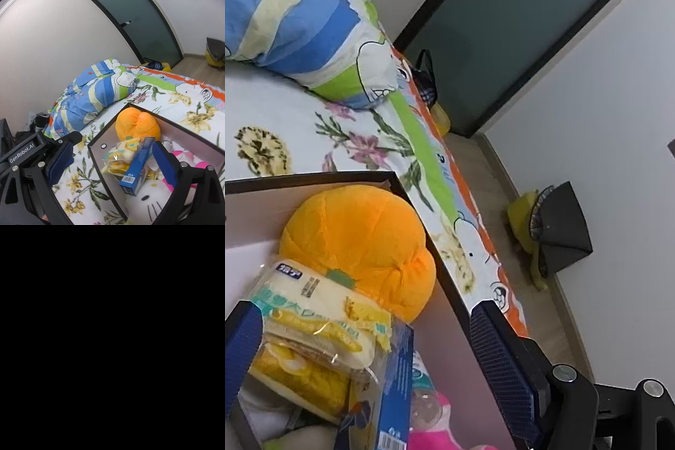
Relative to the camera, the spot at (245, 136) sits at a depth of 357 mm.
The estimated depth of the orange plush fruit seen at (366, 245) from the camera is 261 mm.
In this image, the spot at (587, 42) is behind the blue carton seen at (377, 416) by roughly 1418 mm.
The pink plush seen at (443, 448) has a depth from the camera of 251 mm.
Between the spot at (327, 41) and the spot at (358, 230), the one that lies farther from the camera is the spot at (327, 41).
The estimated depth of the spot at (309, 383) from the camera is 196 mm.
The z-distance from the camera to the spot at (380, 295) is 271 mm.
The spot at (402, 320) has a depth from the camera of 277 mm.
